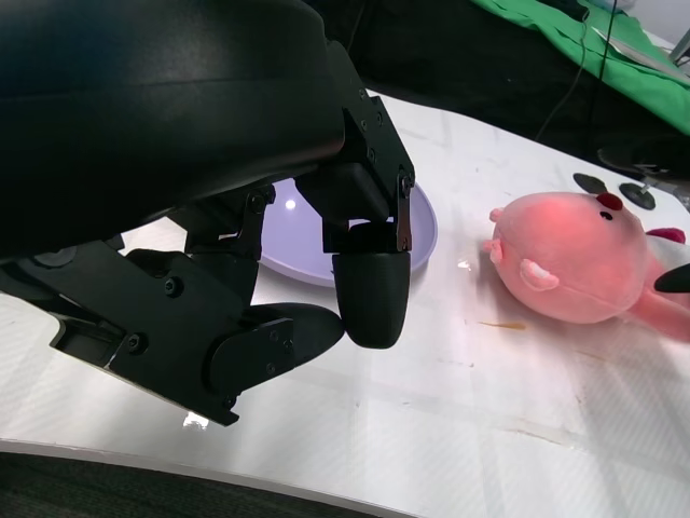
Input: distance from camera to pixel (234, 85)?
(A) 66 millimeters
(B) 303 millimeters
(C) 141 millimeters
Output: (A) 66 millimeters
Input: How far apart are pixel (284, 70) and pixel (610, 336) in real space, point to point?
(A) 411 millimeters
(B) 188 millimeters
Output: (A) 411 millimeters
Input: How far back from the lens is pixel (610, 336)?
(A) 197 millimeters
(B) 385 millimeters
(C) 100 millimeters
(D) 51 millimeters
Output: (B) 385 millimeters
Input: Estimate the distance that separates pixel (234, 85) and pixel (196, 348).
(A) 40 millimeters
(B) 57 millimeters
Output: (B) 57 millimeters
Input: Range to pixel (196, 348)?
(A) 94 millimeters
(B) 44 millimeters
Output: (A) 94 millimeters
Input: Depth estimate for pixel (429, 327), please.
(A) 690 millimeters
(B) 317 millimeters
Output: (B) 317 millimeters
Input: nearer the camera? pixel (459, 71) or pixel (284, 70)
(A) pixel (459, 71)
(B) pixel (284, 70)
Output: (B) pixel (284, 70)
